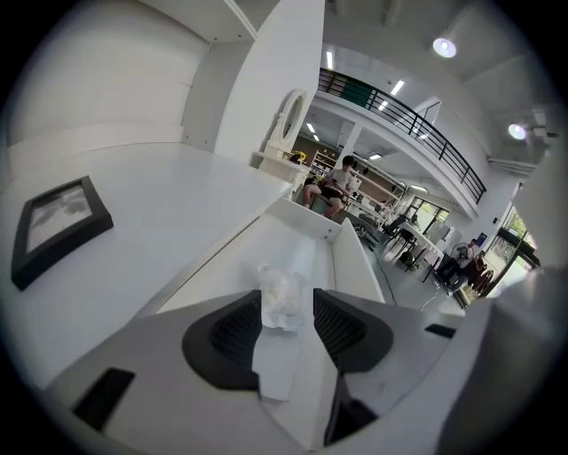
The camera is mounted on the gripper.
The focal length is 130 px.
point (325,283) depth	313 mm
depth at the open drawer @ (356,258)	296 mm
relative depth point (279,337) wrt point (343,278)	-132 mm
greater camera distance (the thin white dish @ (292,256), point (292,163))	thin white dish not found
